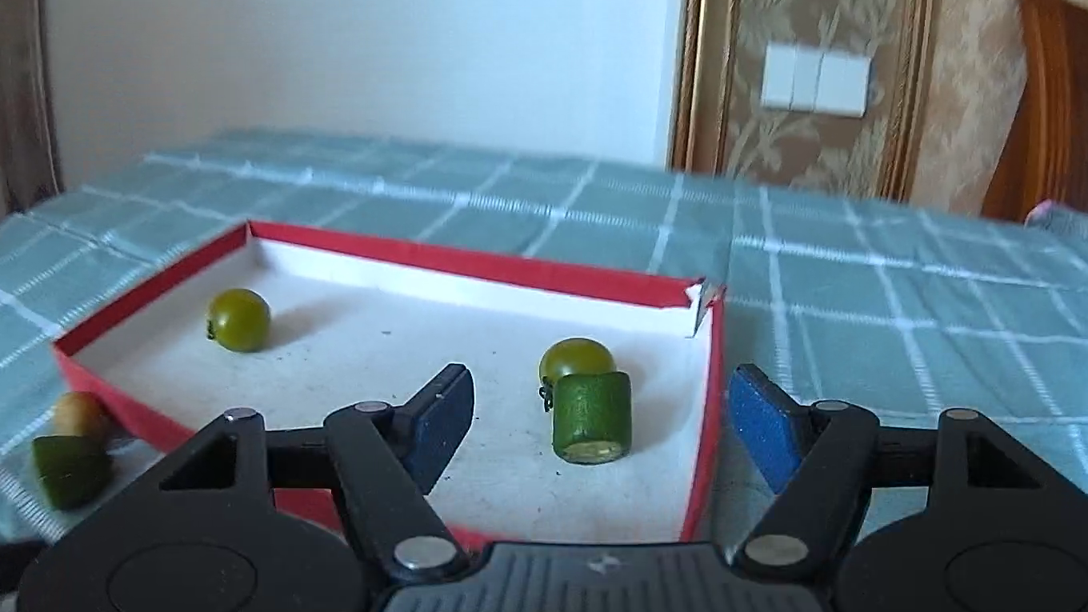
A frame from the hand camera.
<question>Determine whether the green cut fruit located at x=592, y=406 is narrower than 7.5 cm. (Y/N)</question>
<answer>Y.</answer>
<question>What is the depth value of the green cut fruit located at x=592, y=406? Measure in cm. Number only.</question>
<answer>22.6</answer>
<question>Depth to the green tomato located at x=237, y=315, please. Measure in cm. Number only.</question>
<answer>26.7</answer>
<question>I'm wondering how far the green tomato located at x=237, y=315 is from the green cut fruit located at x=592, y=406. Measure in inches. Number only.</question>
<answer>7.6</answer>
